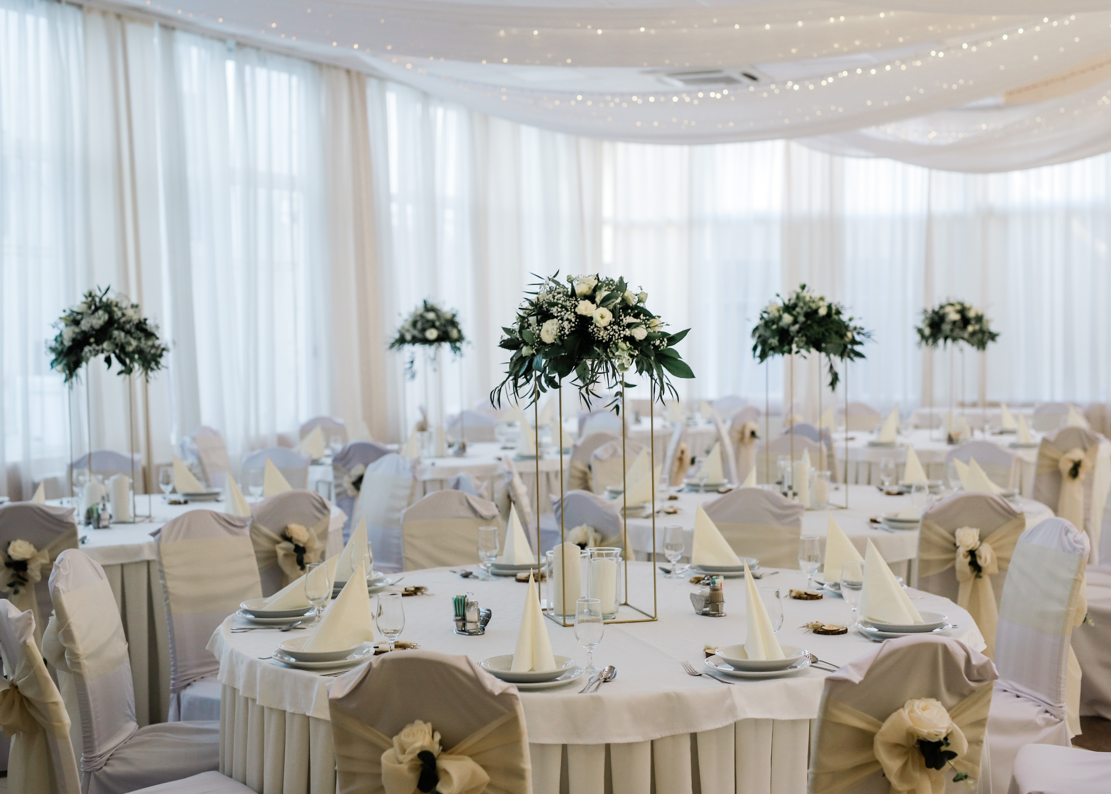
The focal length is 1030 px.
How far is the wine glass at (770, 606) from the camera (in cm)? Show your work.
Edges: (765, 587), (779, 630)
Physical size ≈ 11.6 cm
Apparent size = √((779 − 765)² + (630 − 587)²) = 45 px
Depth = focal length × physical size ÷ apparent size = 1030 × 11.6 ÷ 45 = 265.5 cm
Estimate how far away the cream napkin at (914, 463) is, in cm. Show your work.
Edges: (913, 446), (907, 485)
Physical size ≈ 21.5 cm
Apparent size = √((913 − 907)² + (485 − 446)²) = 39 px
Depth = focal length × physical size ÷ apparent size = 1030 × 21.5 ÷ 39 = 567.8 cm
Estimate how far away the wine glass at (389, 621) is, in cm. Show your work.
Edges: (390, 591), (390, 651)
Physical size ≈ 15.1 cm
Apparent size = 651 − 591 = 60 px
Depth = focal length × physical size ÷ apparent size = 1030 × 15.1 ÷ 60 = 259.2 cm
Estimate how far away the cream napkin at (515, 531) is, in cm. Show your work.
Edges: (514, 504), (496, 563)
Physical size ≈ 23.1 cm
Apparent size = √((514 − 496)² + (563 − 504)²) = 62 px
Depth = focal length × physical size ÷ apparent size = 1030 × 23.1 ÷ 62 = 383.8 cm
